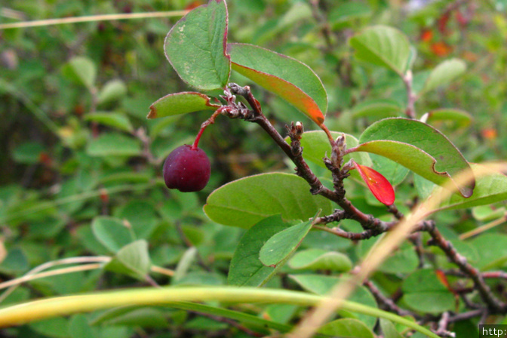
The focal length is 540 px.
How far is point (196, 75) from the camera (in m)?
0.09
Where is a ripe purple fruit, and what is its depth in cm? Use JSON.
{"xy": [186, 169], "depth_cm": 9.1}
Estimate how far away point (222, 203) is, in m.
0.10
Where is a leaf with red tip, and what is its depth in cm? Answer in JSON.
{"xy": [418, 149], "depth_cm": 8.5}
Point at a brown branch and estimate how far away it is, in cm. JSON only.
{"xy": [302, 163], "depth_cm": 8.8}
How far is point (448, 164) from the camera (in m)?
0.09
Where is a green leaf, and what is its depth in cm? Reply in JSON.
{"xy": [263, 200], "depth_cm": 9.9}
